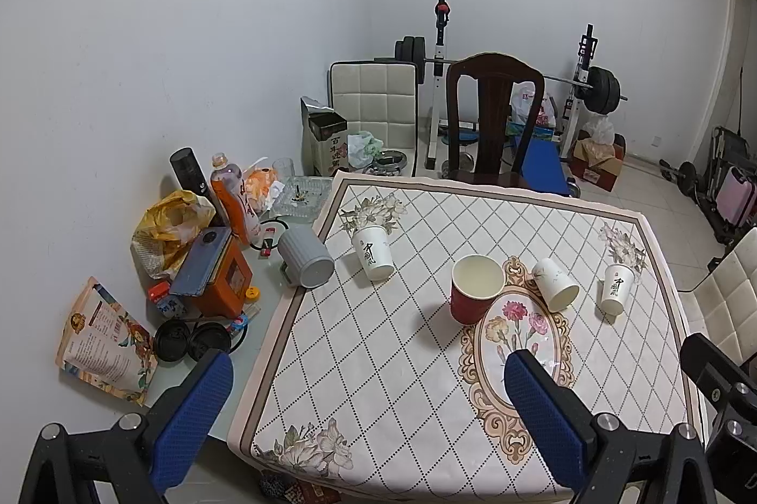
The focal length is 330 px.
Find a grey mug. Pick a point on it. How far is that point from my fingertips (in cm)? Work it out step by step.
Where the fingertips would meet: pixel (365, 340), depth ~ 13.1 cm
Grey mug: pixel (305, 257), depth ~ 58.1 cm
Ahead = object depth - fingertip depth = 58.1 - 13.1 = 45.0 cm
Right of the fingertips ~ -10.7 cm
Down from the fingertips ~ -2.9 cm
Distance = sqrt(ahead**2 + right**2 + down**2) = sqrt(45.0**2 + (-10.7)**2 + (-2.9)**2) = 46.3 cm
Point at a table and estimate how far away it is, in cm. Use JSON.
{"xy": [391, 347], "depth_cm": 53.3}
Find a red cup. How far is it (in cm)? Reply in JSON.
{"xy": [475, 291], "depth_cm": 48.7}
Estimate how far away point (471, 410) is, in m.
0.45
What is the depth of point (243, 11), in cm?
67.8
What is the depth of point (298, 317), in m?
0.58
